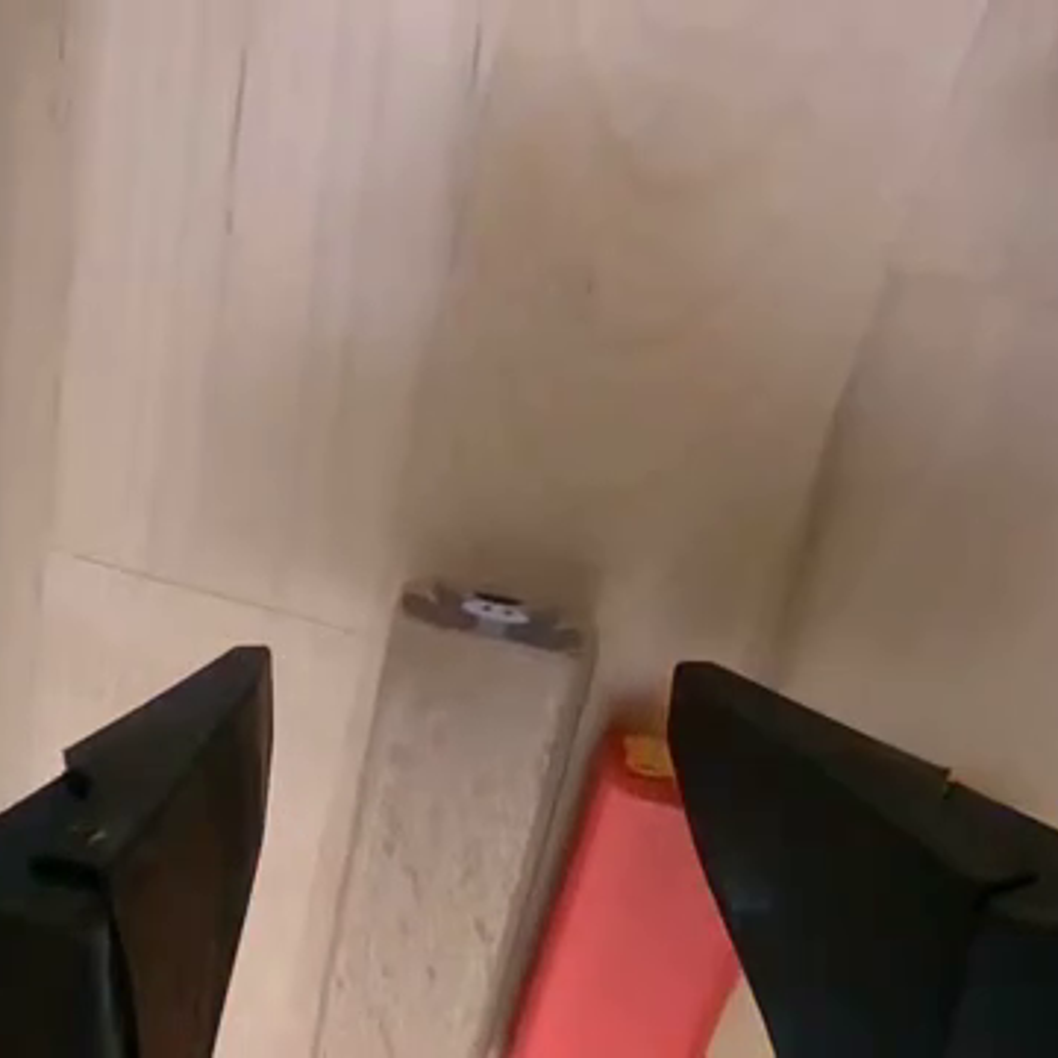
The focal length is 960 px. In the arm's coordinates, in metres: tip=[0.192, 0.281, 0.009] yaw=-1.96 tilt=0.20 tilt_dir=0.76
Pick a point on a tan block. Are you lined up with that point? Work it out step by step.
Tan block: pixel (456, 809)
Going straight down, the gripper lands at: (504, 678)
Gap right in the image ≈ -0.005 m
Gap up in the image ≈ -0.019 m
Image right, in the arm's axes = (cos(yaw), sin(yaw)) = (cos(-1.96), sin(-1.96)) = (-0.379, -0.925)
Image up, in the arm's axes = (-sin(yaw), cos(yaw)) = (0.925, -0.379)
Move = gap right × image right + gap up × image up = -0.005 × (-0.379, -0.925) + (-0.019) × (0.925, -0.379) = (-0.016, 0.012) m
New position = tip + move = (0.192, 0.281) + (-0.016, 0.012) = (0.176, 0.293) m
Length of the move = √((-0.016)² + 0.012²) = 0.02000 m
Lined up (within 0.02 m)? 0.02000 ≥ 0.02, so no
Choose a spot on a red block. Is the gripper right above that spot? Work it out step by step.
Red block: pixel (621, 912)
Going straight down, the gripper lands at: (504, 678)
Gap right in the image ≈ 0.016 m
Gap up in the image ≈ -0.031 m
Image right, in the arm's axes = (cos(yaw), sin(yaw)) = (cos(-1.96), sin(-1.96)) = (-0.379, -0.925)
Image up, in the arm's axes = (-sin(yaw), cos(yaw)) = (0.925, -0.379)
Move = gap right × image right + gap up × image up = 0.016 × (-0.379, -0.925) + (-0.031) × (0.925, -0.379) = (-0.035, -0.003) m
New position = tip + move = (0.192, 0.281) + (-0.035, -0.003) = (0.157, 0.278) m
Length of the move = √((-0.035)² + (-0.003)²) = 0.035 m
Lined up (within 0.02 m)? 0.035 ≥ 0.02, so no
